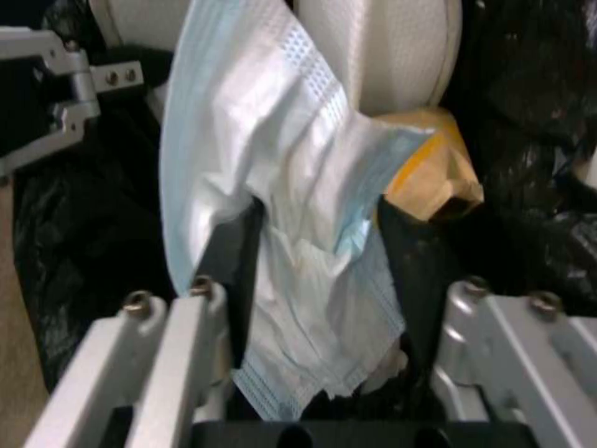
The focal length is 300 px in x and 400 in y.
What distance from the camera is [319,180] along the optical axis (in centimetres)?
11.7

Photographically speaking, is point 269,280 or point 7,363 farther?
point 7,363

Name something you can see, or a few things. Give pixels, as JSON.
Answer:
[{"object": "pale blue face mask", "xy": [267, 124]}, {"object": "brown paper bag", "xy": [429, 173]}]

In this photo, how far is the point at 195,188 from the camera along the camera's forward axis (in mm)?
122

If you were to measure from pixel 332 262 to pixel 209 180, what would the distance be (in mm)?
55

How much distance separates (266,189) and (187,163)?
32 mm

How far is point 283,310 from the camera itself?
13.0 centimetres

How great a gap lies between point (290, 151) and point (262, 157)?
0.01 m

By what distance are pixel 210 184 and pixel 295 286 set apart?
1.83 inches

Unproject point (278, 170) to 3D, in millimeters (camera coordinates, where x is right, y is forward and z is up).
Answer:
(-9, 118, 15)

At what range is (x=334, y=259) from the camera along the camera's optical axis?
122mm

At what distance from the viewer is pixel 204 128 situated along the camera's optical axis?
0.12 metres

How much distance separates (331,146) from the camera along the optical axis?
0.11 meters

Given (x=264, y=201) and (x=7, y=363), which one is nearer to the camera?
(x=264, y=201)

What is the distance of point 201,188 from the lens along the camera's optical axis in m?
0.12

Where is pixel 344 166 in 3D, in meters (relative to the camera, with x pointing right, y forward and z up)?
(0.016, 0.114, 0.016)

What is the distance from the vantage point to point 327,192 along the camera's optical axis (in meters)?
0.12
